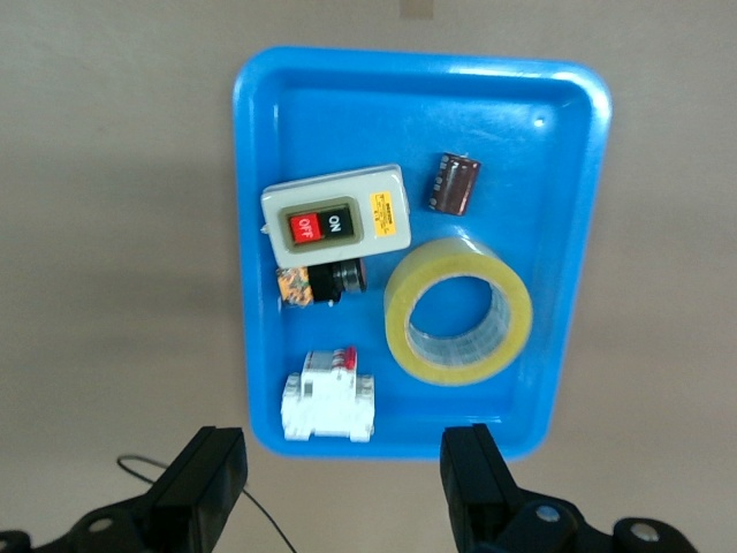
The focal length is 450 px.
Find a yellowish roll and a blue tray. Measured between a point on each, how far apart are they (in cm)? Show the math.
Yellowish roll: at (469, 357), depth ≈ 36.3 cm
Blue tray: at (318, 112), depth ≈ 33.3 cm
Difference in the image plane ≈ 22.3 cm
Depth difference = 36.3 - 33.3 = 3.0 cm
Distance = √(difference in the image plane² + depth difference²) = √(22.3² + 3.0²) = 22.5 cm
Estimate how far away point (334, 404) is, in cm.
37.6
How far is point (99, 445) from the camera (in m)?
0.428
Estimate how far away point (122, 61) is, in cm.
32.0
